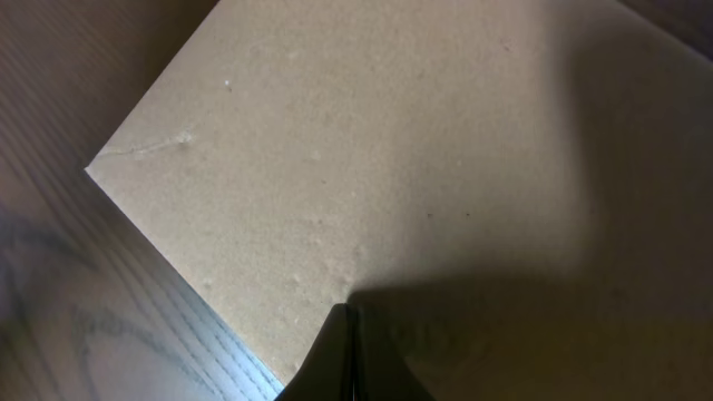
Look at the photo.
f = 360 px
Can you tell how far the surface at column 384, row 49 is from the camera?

101 millimetres.

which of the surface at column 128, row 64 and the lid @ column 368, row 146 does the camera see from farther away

It's the surface at column 128, row 64.

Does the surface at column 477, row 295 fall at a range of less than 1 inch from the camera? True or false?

False

